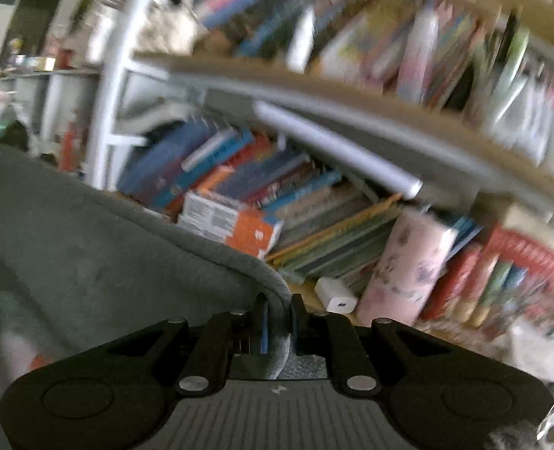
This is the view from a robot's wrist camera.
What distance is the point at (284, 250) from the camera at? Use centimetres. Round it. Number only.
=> 45
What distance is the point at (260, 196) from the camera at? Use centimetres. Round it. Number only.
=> 47
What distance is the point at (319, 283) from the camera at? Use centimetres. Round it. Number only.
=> 41
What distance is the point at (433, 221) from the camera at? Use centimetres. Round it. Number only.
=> 32
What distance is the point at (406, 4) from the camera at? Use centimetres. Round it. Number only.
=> 32
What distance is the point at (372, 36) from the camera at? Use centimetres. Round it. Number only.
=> 35
